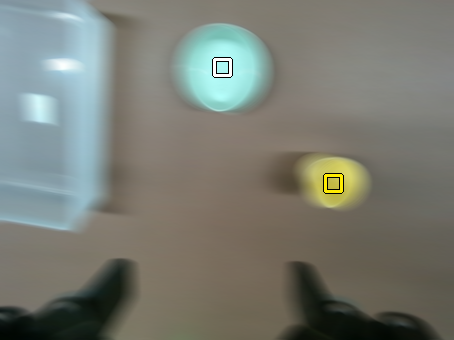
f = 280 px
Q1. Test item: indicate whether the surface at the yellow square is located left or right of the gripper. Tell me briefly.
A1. That's right.

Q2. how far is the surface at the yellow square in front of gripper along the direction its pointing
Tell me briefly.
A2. 29.7 cm from the fingertips.

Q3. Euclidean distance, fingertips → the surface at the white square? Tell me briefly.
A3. approx 35.3 cm

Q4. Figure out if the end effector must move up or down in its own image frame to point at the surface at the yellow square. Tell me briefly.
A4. Move the hand up.

